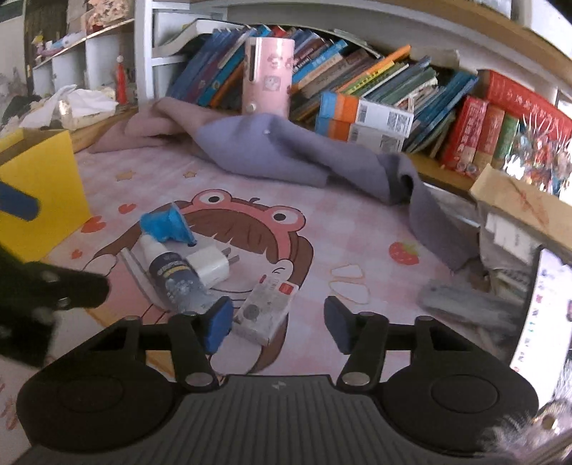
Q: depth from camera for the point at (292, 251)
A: Approx. 26.1 centimetres
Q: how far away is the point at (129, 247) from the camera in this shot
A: Approx. 24.6 centimetres
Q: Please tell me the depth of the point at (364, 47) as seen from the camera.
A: Approx. 34.1 centimetres
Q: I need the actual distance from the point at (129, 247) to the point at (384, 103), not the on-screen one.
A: Approx. 40.8 centimetres
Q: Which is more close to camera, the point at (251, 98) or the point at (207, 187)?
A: The point at (207, 187)
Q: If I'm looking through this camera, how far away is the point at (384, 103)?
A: Approx. 36.0 centimetres
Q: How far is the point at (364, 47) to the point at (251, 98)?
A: Approx. 21.2 centimetres
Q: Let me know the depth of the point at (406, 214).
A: Approx. 33.1 centimetres
